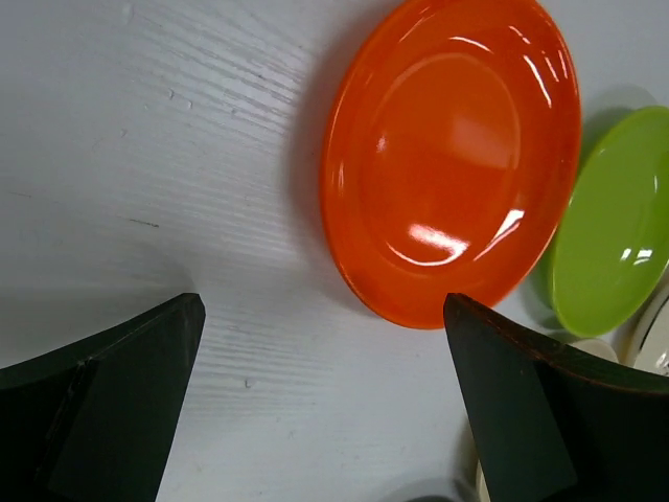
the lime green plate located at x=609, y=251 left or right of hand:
right
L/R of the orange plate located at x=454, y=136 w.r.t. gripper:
right
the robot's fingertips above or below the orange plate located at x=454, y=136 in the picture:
below
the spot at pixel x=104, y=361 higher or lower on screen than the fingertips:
lower
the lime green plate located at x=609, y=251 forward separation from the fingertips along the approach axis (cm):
9.4
